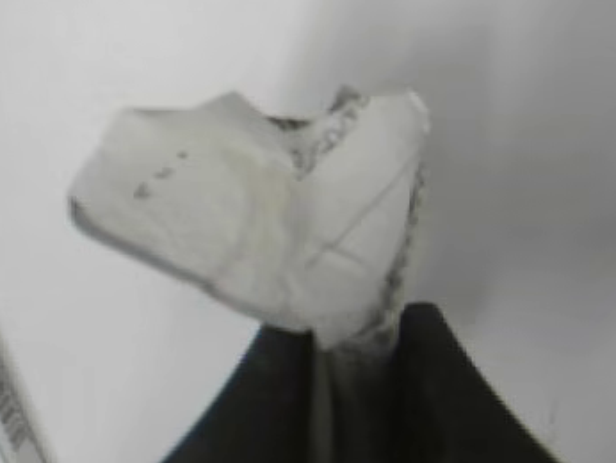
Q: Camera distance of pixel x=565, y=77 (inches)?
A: ~6.3 inches
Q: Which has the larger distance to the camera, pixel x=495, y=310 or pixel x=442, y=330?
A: pixel x=495, y=310
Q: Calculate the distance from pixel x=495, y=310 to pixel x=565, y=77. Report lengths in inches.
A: ~2.0 inches
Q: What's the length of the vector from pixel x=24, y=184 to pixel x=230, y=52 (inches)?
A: ~1.9 inches
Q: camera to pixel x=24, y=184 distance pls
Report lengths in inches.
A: ~6.8 inches
